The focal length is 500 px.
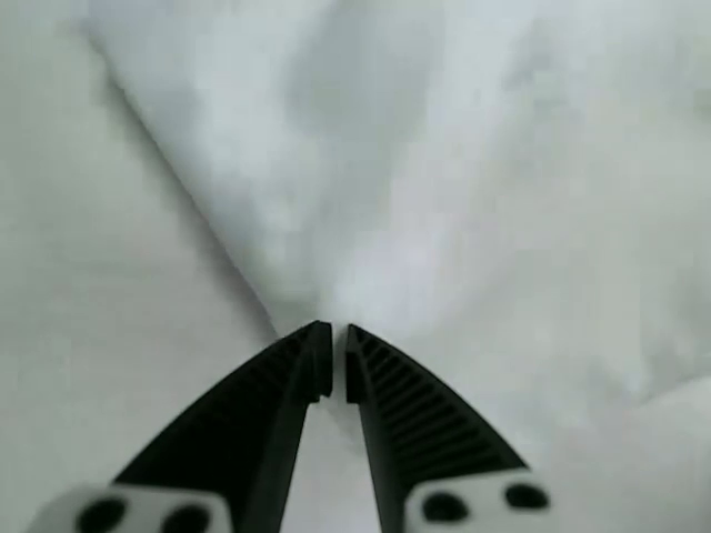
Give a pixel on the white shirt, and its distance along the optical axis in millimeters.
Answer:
(444, 167), 140 millimeters

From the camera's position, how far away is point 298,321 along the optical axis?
0.491ft

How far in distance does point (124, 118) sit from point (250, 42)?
4.2 centimetres

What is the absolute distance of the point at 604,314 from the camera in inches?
5.75

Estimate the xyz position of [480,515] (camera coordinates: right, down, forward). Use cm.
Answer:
(1.8, 3.6, 7.4)

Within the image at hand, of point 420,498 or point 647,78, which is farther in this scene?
point 647,78

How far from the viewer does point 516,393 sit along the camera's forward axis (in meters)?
0.152

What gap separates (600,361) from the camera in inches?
5.86

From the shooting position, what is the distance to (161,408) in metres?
0.162

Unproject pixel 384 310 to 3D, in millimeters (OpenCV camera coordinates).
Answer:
(9, 13, 149)

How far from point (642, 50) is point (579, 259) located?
0.189 ft

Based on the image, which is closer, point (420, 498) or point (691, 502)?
point (420, 498)

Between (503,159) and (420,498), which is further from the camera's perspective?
(503,159)

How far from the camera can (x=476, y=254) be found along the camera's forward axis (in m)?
0.145

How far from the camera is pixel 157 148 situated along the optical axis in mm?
145

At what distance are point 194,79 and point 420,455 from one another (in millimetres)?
114

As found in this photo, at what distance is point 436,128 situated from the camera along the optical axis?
0.138 meters

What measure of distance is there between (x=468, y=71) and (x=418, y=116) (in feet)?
0.057
